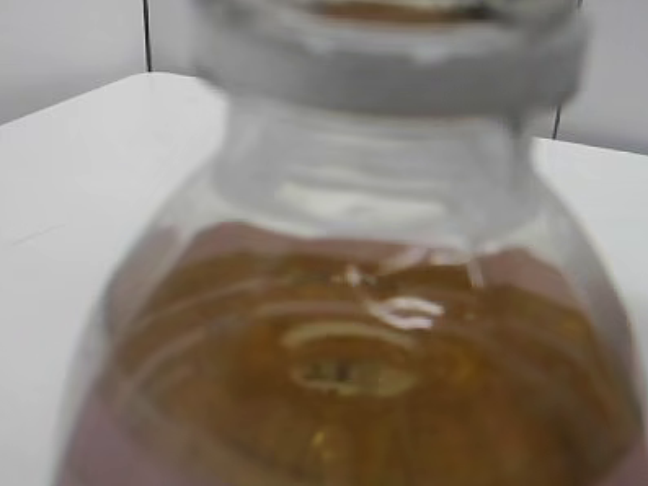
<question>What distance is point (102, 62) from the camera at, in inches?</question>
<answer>Around 29.2 inches.</answer>
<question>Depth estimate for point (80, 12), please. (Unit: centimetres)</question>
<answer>Around 70.6 centimetres.</answer>
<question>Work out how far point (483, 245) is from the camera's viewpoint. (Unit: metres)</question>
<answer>Around 0.479 metres.</answer>
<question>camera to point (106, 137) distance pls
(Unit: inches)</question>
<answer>Around 24.1 inches.</answer>
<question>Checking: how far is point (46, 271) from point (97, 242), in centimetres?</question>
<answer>Around 3.9 centimetres.</answer>
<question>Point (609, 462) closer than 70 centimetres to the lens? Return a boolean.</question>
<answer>True</answer>
